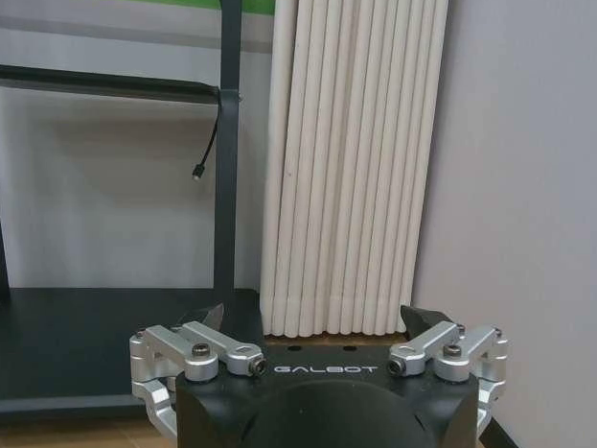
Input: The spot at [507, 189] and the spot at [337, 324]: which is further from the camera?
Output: spot at [337, 324]
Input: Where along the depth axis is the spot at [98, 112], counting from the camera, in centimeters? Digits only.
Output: 88.6
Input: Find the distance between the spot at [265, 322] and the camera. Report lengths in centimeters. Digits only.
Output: 91.1
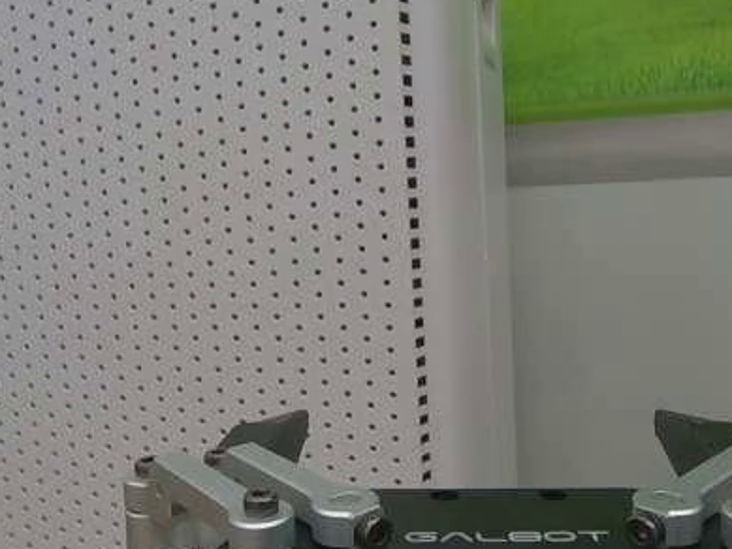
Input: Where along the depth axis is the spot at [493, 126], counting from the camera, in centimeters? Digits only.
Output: 69.0
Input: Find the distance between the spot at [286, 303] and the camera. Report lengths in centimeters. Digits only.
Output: 54.1
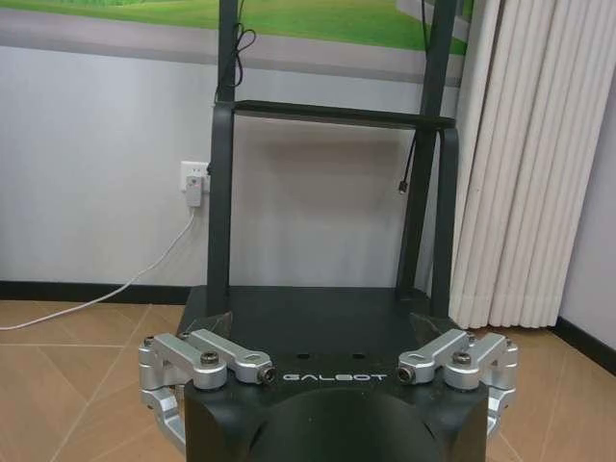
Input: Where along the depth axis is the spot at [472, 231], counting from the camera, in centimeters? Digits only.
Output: 101.7
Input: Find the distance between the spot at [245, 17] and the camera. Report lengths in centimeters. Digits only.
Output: 95.5
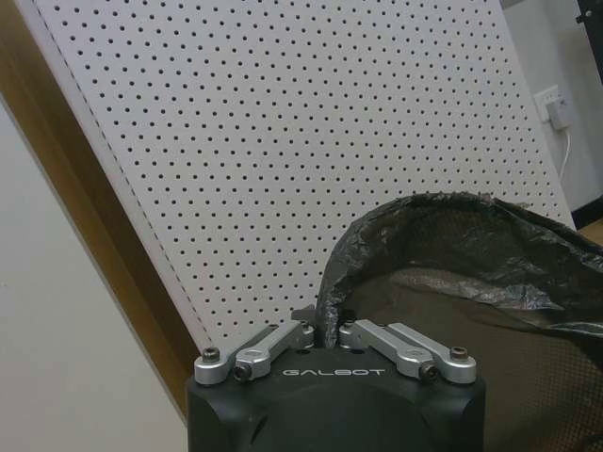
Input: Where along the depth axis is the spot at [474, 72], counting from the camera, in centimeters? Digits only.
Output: 46.4
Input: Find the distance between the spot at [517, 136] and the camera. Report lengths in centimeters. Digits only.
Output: 48.3
